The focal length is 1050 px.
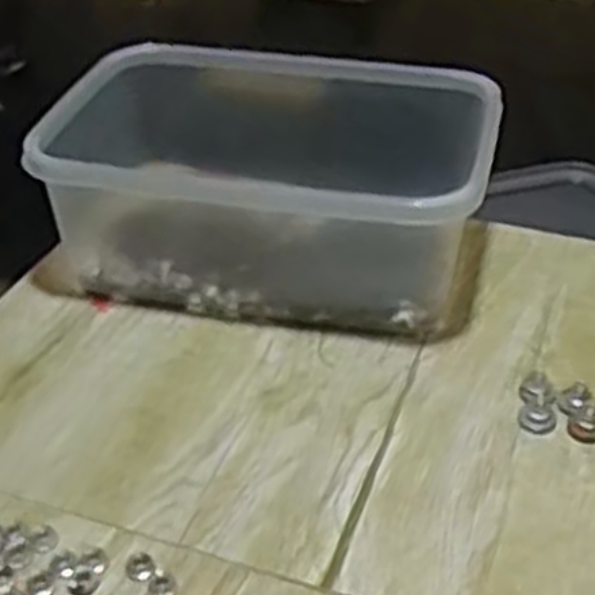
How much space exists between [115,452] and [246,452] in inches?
2.40

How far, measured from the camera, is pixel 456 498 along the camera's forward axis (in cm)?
46.9

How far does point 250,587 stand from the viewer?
43.3 centimetres

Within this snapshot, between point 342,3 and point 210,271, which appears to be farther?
point 342,3

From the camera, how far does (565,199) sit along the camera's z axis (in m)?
0.84

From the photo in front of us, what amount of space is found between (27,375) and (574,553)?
28.1 cm

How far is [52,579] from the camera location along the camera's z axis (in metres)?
0.43

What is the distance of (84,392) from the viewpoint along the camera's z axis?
0.53m

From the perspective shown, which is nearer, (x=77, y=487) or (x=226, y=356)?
(x=77, y=487)

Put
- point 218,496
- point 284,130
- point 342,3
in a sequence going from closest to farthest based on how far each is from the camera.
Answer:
point 218,496 < point 284,130 < point 342,3

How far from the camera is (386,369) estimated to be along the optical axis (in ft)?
1.77

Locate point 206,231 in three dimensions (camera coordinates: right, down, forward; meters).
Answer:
(-0.053, -0.038, 0.613)

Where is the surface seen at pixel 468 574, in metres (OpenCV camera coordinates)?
(0.071, 0.114, 0.435)

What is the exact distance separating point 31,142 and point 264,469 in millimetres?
216

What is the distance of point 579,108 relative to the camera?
2.47m

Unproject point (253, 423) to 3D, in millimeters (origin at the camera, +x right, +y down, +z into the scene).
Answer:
(-21, 61, 508)

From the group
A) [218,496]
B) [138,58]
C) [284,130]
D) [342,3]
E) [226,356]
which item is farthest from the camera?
[342,3]

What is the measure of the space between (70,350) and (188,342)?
2.43 inches

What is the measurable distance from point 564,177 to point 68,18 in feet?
1.78

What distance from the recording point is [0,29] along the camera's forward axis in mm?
1030

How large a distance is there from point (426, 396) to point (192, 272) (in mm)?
152

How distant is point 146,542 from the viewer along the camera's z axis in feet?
1.48

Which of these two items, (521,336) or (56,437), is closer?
(56,437)
